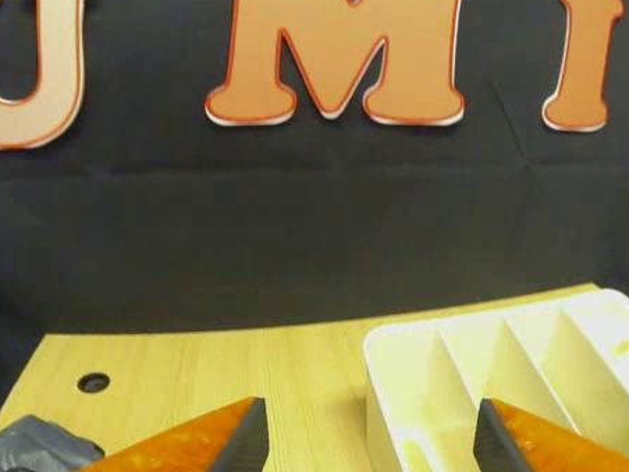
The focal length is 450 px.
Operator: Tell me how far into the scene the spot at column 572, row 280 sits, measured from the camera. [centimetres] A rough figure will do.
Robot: 86
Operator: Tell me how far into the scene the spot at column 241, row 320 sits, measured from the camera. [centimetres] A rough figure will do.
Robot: 79
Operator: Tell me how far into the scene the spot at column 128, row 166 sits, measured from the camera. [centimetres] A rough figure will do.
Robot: 62
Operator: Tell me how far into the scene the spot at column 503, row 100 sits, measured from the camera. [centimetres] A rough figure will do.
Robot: 63
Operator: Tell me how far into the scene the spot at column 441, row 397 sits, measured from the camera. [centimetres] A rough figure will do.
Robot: 49
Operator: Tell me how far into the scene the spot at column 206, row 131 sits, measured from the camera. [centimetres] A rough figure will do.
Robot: 61
